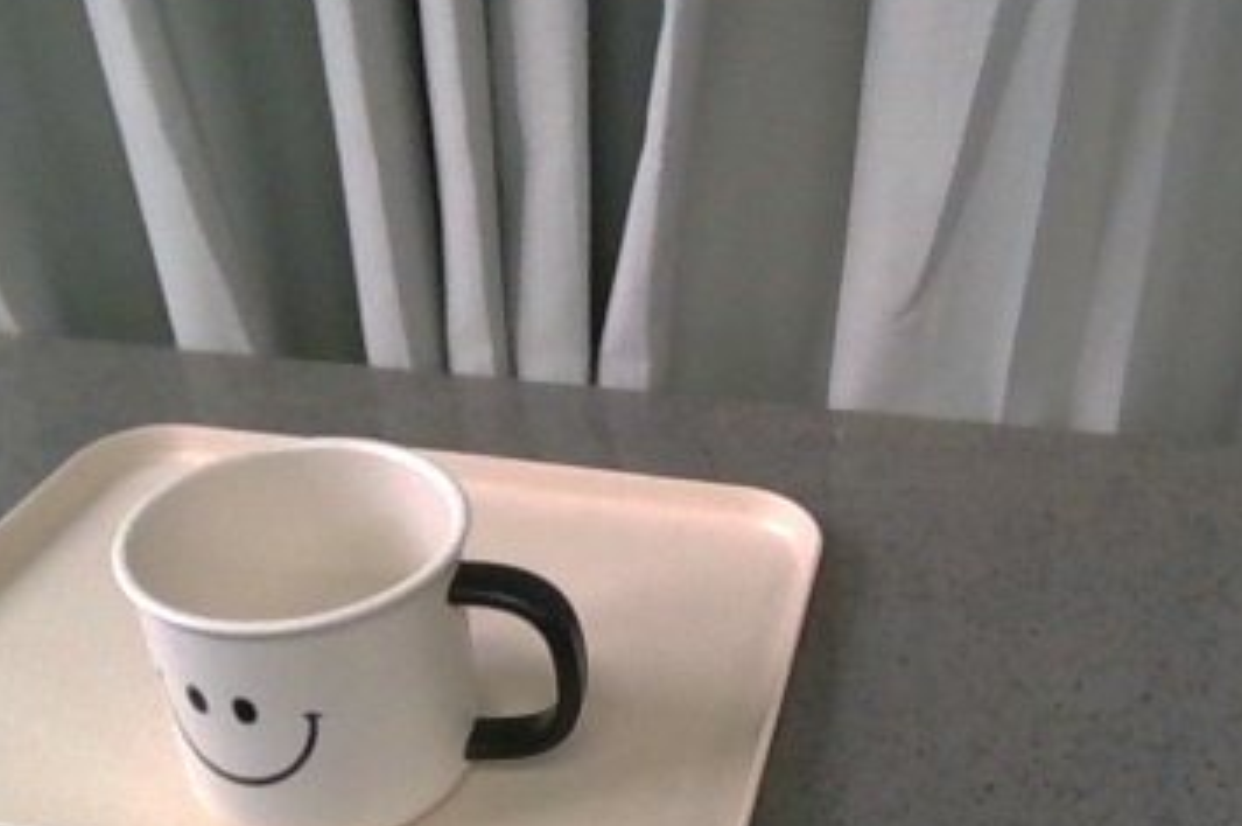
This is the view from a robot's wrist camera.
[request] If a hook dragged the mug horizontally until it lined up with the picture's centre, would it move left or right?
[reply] right
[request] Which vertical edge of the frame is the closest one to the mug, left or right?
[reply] left
